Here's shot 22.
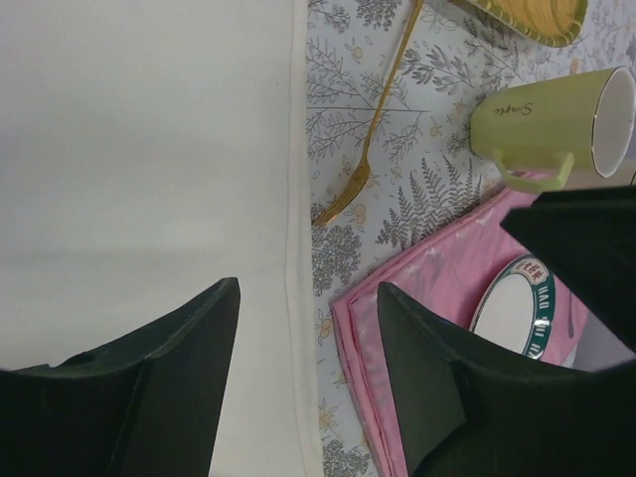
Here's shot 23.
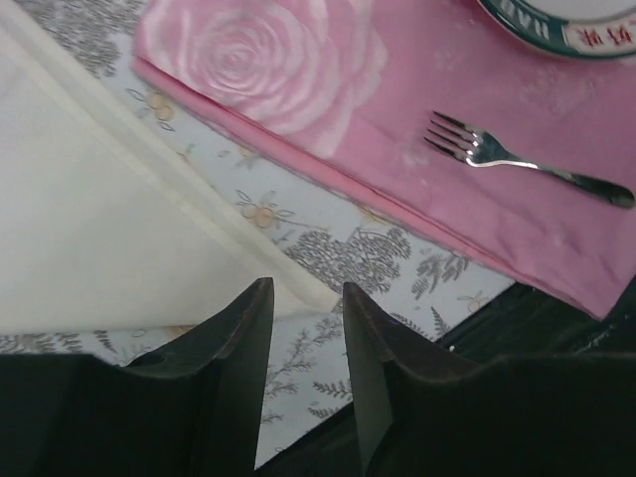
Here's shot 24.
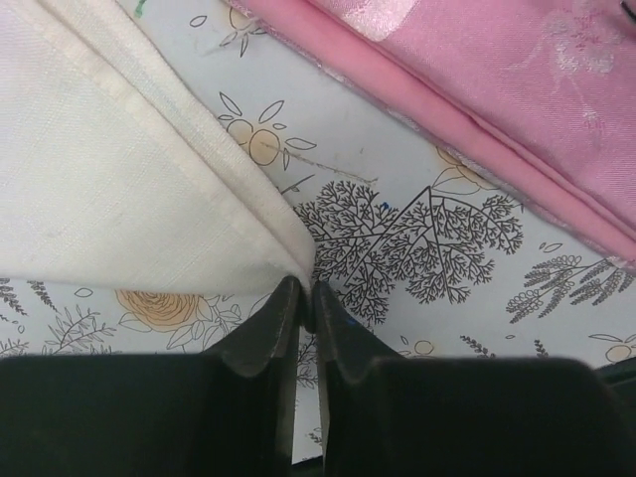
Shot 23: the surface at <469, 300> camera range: 27 centimetres
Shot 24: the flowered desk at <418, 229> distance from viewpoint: 14 centimetres
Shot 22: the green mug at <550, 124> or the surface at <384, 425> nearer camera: The green mug at <550, 124>
